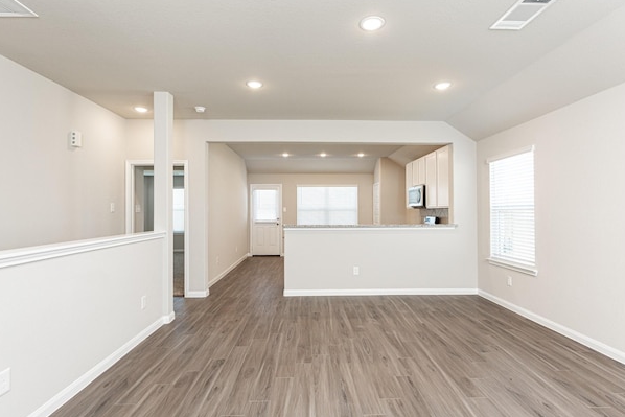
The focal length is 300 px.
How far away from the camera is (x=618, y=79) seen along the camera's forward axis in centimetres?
238

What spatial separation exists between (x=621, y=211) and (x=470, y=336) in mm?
1599

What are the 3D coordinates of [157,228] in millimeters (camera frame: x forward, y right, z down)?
(3292, -1683, 216)

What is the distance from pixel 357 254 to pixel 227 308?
6.27ft

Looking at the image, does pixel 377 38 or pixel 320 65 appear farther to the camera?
pixel 320 65

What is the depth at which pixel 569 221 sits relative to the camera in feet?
9.46

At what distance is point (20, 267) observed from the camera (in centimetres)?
166

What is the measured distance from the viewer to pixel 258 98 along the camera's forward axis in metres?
3.46

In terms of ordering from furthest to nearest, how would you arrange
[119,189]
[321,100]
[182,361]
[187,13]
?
[119,189] → [321,100] → [182,361] → [187,13]

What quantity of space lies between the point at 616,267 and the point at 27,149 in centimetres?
512

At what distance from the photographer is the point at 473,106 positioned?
11.9 ft

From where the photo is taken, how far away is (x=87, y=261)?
2.18 metres

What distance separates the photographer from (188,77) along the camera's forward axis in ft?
9.66

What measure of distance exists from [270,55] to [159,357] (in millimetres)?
2654

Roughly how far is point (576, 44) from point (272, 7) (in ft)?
7.32

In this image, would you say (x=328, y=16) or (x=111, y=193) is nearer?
(x=328, y=16)

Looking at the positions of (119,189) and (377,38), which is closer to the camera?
(377,38)

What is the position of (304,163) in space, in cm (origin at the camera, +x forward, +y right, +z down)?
(769, -20, -114)

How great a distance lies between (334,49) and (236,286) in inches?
148

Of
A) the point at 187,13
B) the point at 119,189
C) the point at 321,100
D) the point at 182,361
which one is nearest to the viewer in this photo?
the point at 187,13

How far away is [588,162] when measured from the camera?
8.82ft

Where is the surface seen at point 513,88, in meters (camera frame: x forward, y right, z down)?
(3.01, 1.99, -1.19)

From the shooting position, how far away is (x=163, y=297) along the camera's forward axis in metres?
3.30
